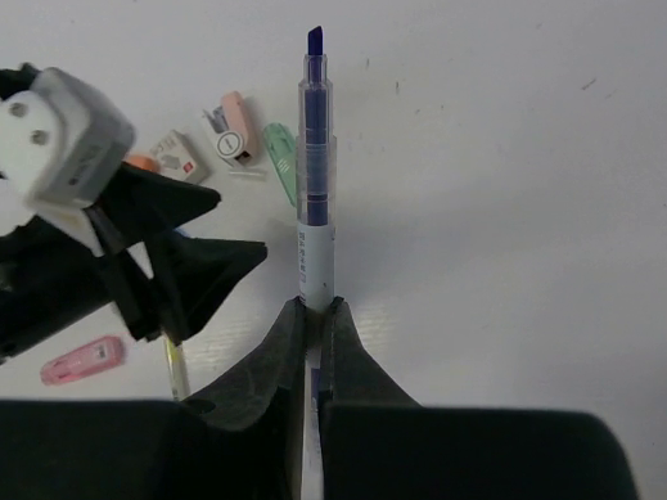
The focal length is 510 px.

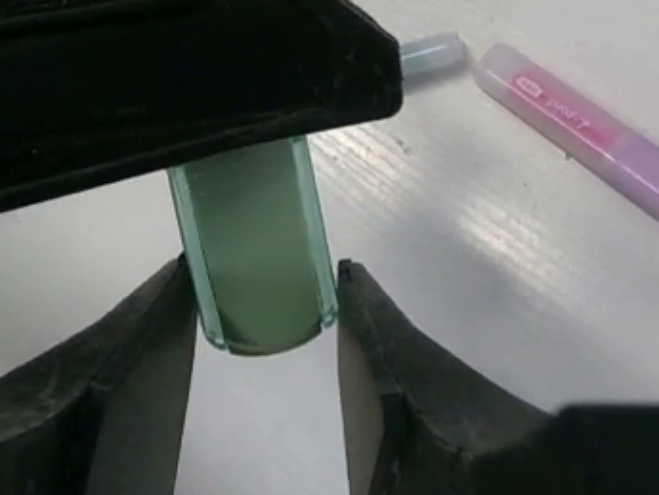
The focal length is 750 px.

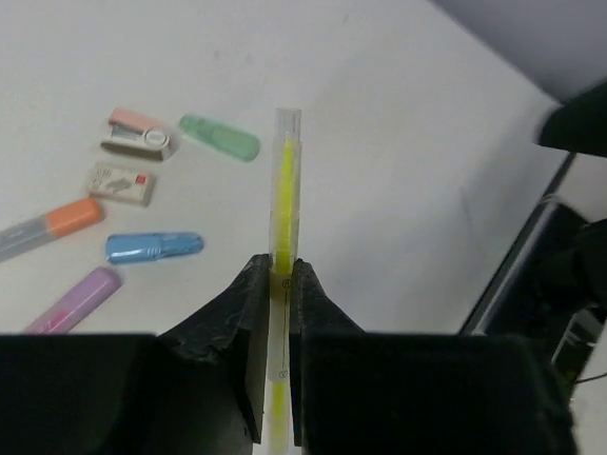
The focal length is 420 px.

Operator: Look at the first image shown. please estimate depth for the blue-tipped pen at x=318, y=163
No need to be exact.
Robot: approximately 12 cm
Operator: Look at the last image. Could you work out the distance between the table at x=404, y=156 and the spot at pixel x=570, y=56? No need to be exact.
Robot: approximately 28 cm
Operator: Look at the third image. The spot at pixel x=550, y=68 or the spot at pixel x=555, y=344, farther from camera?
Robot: the spot at pixel x=550, y=68
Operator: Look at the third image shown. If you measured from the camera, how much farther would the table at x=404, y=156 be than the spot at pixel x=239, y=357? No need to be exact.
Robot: approximately 42 cm
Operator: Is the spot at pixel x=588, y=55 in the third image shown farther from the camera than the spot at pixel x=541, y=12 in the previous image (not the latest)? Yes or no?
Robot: yes
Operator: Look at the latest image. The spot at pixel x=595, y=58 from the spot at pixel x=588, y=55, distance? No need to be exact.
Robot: approximately 1 cm
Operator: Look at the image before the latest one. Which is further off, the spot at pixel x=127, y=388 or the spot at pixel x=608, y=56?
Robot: the spot at pixel x=608, y=56
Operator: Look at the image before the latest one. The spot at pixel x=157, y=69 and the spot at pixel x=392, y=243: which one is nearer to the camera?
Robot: the spot at pixel x=157, y=69
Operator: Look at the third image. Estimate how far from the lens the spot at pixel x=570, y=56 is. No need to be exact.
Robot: approximately 54 cm
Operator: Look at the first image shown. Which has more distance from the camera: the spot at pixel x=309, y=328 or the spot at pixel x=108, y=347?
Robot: the spot at pixel x=108, y=347
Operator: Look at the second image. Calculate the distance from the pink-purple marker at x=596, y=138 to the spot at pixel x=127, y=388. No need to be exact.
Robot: approximately 28 cm
